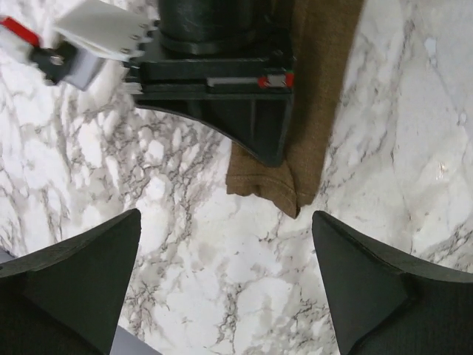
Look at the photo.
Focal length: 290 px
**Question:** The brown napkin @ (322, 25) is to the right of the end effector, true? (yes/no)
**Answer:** Yes

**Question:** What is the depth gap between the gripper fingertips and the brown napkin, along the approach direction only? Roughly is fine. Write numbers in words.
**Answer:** Five inches

